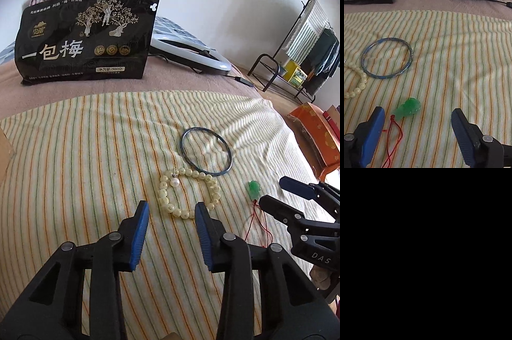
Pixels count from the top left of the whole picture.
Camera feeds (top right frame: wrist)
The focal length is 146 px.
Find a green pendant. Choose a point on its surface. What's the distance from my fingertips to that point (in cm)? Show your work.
Where the fingertips would meet: at (417, 111), depth ≈ 12.9 cm
Green pendant: at (408, 107), depth ≈ 14.5 cm
Ahead = object depth - fingertip depth = 14.5 - 12.9 = 1.6 cm
Right of the fingertips ≈ -0.9 cm
Down from the fingertips ≈ 0.0 cm
Straight-line distance = sqrt(ahead^2 + right^2 + down^2) = sqrt(1.6^2 + (-0.9)^2 + 0.0^2) = 1.8 cm
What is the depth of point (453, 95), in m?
0.152
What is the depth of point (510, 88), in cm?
15.2
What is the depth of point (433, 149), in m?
0.120
